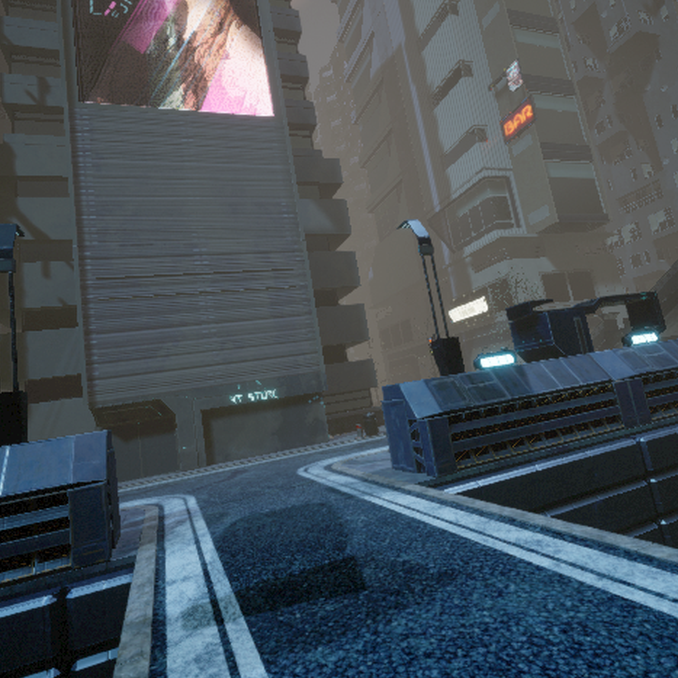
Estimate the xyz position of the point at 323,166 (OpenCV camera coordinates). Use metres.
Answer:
(-0.88, -9.70, 25.51)

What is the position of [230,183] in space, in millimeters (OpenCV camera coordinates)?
(-4823, -6940, 20325)

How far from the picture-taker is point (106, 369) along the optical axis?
57.3ft

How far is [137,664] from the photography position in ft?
13.3

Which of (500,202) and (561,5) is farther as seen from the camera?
(561,5)

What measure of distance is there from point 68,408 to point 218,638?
717 inches

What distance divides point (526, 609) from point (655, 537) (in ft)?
30.1

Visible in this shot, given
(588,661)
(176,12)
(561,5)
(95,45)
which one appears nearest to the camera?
(588,661)

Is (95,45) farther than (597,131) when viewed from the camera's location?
No

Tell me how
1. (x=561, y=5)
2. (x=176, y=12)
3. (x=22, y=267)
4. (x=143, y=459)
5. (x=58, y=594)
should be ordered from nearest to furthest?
(x=58, y=594) → (x=143, y=459) → (x=22, y=267) → (x=176, y=12) → (x=561, y=5)

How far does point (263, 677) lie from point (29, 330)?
68.2ft

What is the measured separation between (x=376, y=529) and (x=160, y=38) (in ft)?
125

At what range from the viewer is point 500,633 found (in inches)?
143

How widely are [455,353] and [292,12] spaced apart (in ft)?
80.7

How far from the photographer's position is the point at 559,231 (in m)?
37.2

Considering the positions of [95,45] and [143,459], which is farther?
[95,45]

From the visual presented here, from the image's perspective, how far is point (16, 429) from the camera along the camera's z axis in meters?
9.23

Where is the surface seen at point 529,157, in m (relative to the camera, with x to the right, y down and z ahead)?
(15.12, -14.50, 36.18)

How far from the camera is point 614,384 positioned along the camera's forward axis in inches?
462

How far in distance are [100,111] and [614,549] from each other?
2221cm

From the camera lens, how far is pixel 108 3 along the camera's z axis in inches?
1365

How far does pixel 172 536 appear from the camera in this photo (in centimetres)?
842

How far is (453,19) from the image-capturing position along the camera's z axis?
126 feet
